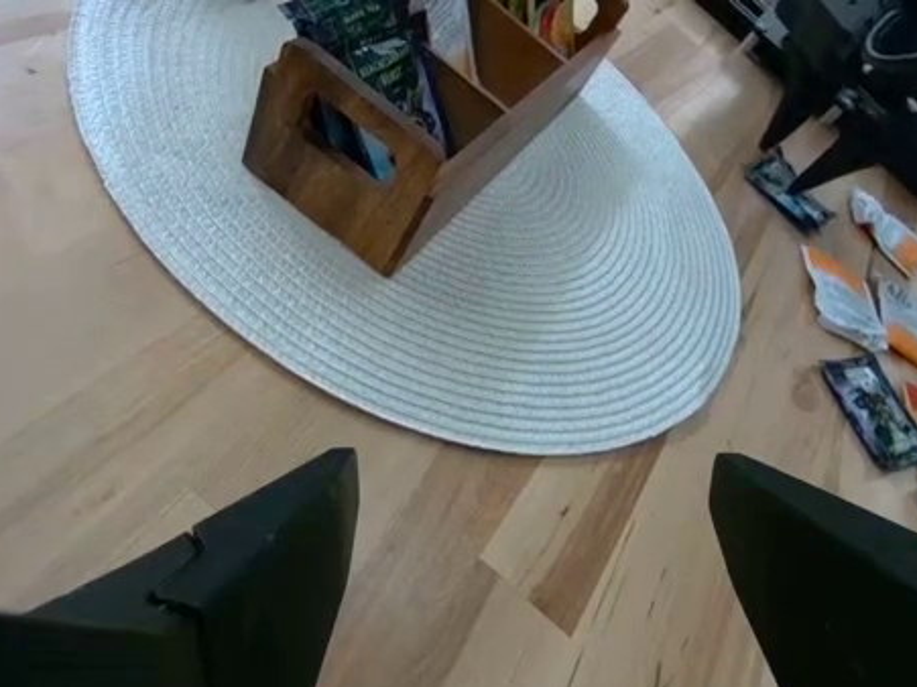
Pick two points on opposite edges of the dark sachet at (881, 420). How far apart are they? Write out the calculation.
True size ≈ 7.4 cm
Endpoints: (843, 360), (910, 467)
Size in the image = √((910 - 843)² + (467 - 360)²) = 126 px
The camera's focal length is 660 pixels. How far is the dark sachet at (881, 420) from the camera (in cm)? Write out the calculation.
Distance from the camera = focal length × true size / size in the image = 660 × 7.4 / 126 = 38.8 cm
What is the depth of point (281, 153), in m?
0.266
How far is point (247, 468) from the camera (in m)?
0.216
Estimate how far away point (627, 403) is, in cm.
31.0
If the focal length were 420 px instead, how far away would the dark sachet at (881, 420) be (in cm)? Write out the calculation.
Distance from the camera = focal length × true size / size in the image = 420 × 7.4 / 126 = 24.7 cm
